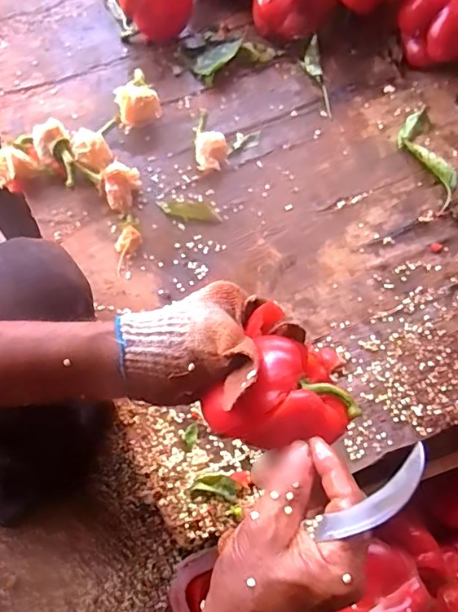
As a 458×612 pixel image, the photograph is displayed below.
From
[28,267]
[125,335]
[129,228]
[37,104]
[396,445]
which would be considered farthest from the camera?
[37,104]

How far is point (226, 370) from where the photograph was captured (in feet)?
1.108

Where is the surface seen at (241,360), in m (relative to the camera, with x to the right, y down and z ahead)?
(0.007, 0.038, 0.332)

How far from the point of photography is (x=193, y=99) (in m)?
0.699

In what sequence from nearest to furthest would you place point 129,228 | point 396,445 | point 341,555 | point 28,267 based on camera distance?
point 341,555, point 28,267, point 396,445, point 129,228

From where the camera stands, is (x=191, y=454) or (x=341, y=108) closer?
(x=191, y=454)

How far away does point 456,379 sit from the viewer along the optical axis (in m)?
0.560

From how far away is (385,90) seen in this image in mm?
718

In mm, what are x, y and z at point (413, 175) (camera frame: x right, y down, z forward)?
(217, -143, 666)

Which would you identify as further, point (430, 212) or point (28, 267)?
point (430, 212)

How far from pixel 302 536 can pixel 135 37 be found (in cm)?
65.6

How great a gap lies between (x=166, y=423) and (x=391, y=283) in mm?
295

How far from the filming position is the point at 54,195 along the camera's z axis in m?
0.622

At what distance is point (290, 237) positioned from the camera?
0.619 metres

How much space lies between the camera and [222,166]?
65.2 cm

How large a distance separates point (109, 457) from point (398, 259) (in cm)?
54.5

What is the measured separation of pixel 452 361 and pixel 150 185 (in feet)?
1.290

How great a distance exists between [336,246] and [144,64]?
33.7 centimetres

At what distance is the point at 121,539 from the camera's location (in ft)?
2.579

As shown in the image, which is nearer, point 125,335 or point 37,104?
point 125,335

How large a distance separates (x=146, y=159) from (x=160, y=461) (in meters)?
0.362

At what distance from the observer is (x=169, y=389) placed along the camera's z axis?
35.2 centimetres

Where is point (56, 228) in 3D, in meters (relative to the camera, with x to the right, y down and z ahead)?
(-0.197, -0.079, 0.608)
